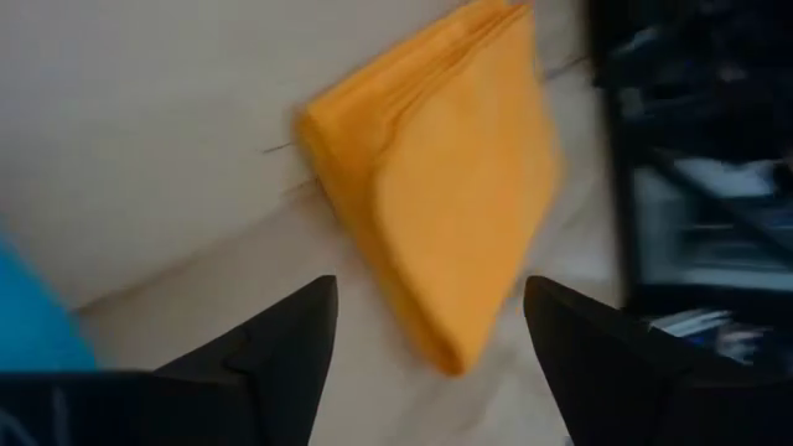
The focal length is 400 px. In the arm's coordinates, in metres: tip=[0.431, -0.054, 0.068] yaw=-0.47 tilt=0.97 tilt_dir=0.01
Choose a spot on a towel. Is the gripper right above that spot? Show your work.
Towel: at (433, 186)
Spot straight below the gripper: (287, 283)
Error right in the picture ~ 0.070 m
Error up in the picture ~ 0.042 m
Picture right, in the arm's axes = (cos(yaw), sin(yaw)) = (cos(-0.47), sin(-0.47)) = (0.892, -0.453)
Picture up, in the arm's axes = (-sin(yaw), cos(yaw)) = (0.453, 0.892)
Move = error right * picture right + error up * picture up = 0.070 * (0.892, -0.453) + 0.042 * (0.453, 0.892) = (0.081, 0.006) m
Goal = tip + move = (0.431, -0.054) + (0.081, 0.006) = (0.512, -0.048) m
Length of the move = sqrt(0.081**2 + 0.006**2) = 0.081 m
Lined up (within 0.02 m)? 0.081 >= 0.02, so no
